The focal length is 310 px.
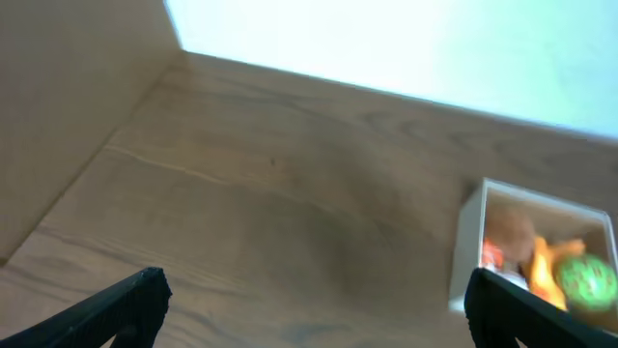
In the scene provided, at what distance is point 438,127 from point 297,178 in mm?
342

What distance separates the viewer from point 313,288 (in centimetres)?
51.0

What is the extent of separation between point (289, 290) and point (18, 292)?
43.5 cm

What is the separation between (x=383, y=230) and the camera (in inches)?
22.27

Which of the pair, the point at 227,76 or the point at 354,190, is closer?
the point at 354,190

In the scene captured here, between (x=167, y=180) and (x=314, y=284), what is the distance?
0.35 m

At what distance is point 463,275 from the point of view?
18.69 inches

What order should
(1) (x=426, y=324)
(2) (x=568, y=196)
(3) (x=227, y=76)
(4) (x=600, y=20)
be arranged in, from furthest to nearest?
(3) (x=227, y=76) > (2) (x=568, y=196) > (4) (x=600, y=20) > (1) (x=426, y=324)

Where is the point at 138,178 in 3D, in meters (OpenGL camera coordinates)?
(-0.343, -0.008, -0.620)

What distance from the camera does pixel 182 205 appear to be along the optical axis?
58.9 centimetres

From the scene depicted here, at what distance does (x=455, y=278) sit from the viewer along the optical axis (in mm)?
504

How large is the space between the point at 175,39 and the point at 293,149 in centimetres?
44.9

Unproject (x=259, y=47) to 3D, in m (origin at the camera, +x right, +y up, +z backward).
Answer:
(-0.127, 0.308, -0.763)

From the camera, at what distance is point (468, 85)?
0.69 m

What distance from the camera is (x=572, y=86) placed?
0.62 m

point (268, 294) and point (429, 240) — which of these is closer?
point (268, 294)

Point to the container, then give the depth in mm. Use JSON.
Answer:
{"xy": [467, 253], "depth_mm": 483}

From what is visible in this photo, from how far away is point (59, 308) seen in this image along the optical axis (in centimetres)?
48.8
